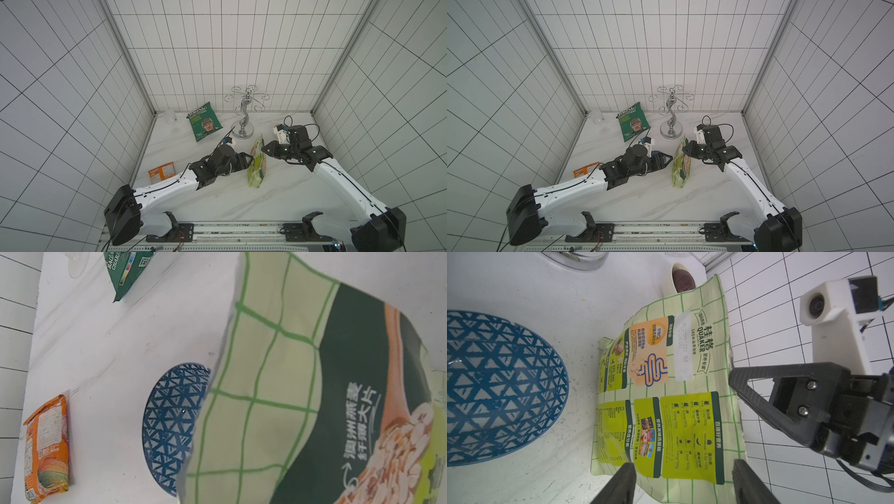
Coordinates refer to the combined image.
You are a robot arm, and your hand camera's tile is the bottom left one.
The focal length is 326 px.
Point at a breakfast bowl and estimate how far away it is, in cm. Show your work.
Position in the image: (176, 424)
Opposite edges: (153, 477), (186, 363)
Span in the image = √((186 - 153)² + (477 - 363)²) = 119 px
Real span ≈ 10.8 cm
Depth = focal length × real span / span in the image = 326 × 10.8 / 119 = 29.6 cm
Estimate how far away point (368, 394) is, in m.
0.134
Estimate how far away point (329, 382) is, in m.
0.122
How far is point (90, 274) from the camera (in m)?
0.566
